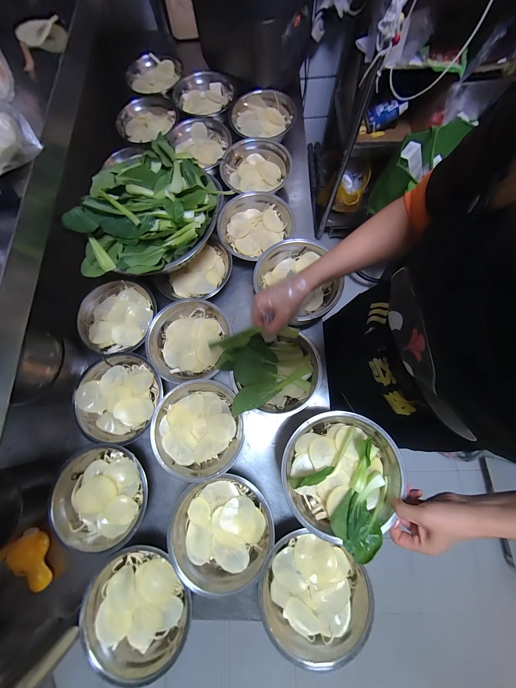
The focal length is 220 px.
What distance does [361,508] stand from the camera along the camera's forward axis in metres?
0.356

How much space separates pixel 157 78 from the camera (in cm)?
71.8

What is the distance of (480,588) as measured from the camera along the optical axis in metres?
1.153

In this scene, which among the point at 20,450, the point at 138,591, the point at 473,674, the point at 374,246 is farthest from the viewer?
the point at 473,674

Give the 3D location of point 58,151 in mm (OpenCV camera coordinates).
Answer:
(-439, -423, 489)

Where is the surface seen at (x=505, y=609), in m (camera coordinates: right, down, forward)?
(1.242, 1.333, 1.114)

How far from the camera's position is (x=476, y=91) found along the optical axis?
0.822 metres

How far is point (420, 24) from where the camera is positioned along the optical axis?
649 mm

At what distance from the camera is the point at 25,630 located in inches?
15.32

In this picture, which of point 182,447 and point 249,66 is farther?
point 249,66

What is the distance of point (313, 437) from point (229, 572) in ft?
0.985

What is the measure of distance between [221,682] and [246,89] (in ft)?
7.454

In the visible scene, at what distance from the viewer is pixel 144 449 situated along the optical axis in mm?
512

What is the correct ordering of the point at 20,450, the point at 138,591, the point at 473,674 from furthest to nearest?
the point at 473,674, the point at 20,450, the point at 138,591

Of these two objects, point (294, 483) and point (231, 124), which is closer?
point (294, 483)

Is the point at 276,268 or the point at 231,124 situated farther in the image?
the point at 231,124

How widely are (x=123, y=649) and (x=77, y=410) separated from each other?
0.428m

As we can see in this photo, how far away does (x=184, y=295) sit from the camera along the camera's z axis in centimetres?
55.3

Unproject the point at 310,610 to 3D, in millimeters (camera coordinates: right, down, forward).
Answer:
(92, 464, 386)

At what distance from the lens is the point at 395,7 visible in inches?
22.38

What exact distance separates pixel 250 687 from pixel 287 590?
3.851ft

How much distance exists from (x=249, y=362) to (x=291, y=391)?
0.365ft

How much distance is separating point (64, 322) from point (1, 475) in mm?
383
